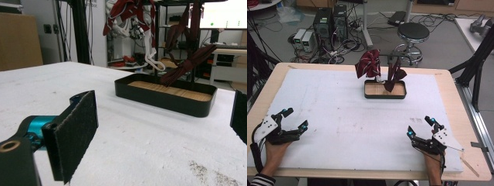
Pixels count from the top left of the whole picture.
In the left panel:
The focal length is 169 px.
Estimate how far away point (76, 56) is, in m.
1.649
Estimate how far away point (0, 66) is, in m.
1.562
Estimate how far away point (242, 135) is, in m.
0.089
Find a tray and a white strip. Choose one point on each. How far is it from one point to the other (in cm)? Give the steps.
Tray: at (164, 98), depth ≈ 29.6 cm
White strip: at (147, 47), depth ≈ 35.2 cm
Offset across the image ≈ 10.8 cm
Depth offset = 35.2 − 29.6 = 5.6 cm
Straight-line distance = √(offset across the image² + depth offset²) = √(10.8² + 5.6²) = 12.2 cm
